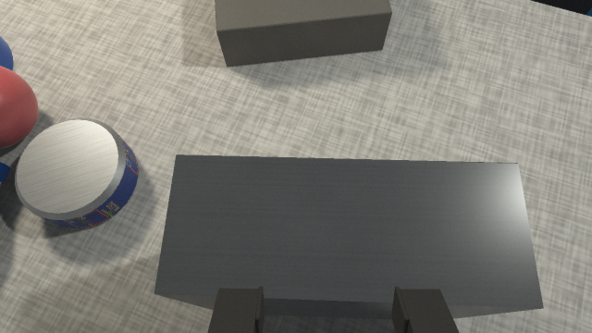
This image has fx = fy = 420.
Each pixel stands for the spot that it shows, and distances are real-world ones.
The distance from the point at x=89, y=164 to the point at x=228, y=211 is 0.190 m.
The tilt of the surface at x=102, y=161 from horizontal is 0 degrees.
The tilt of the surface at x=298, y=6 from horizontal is 0 degrees.
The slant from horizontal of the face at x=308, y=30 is 90 degrees.
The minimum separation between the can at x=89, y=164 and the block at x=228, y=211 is 0.088 m.
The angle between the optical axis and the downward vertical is 22 degrees.
